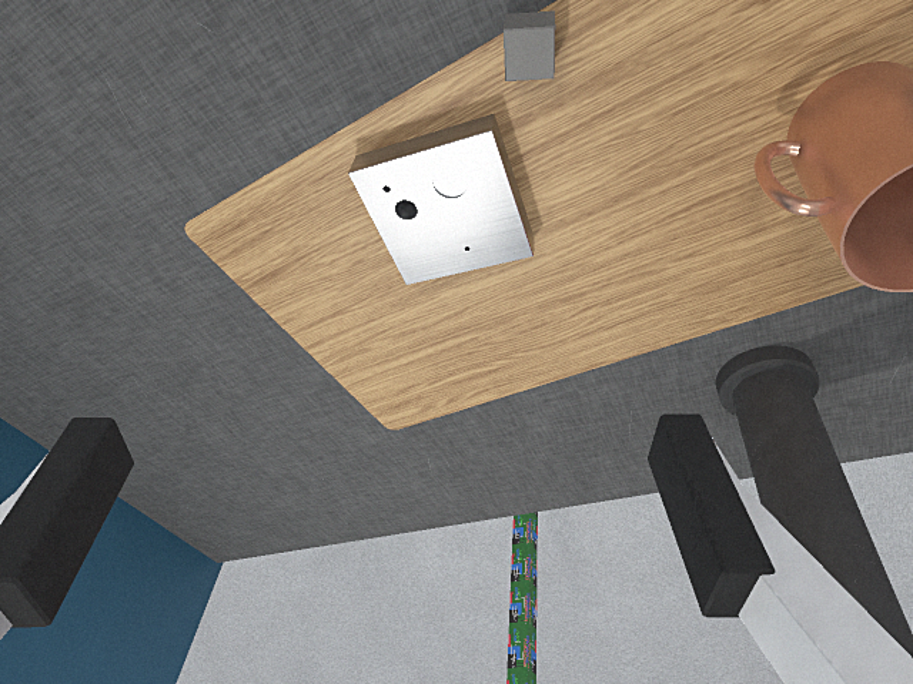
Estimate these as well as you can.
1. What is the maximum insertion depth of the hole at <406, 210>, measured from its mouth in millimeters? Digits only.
24
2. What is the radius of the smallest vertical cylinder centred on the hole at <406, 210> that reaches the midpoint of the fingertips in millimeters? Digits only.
177
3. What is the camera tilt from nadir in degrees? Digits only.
45
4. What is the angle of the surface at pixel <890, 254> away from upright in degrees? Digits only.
1
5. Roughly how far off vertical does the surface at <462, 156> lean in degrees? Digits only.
90
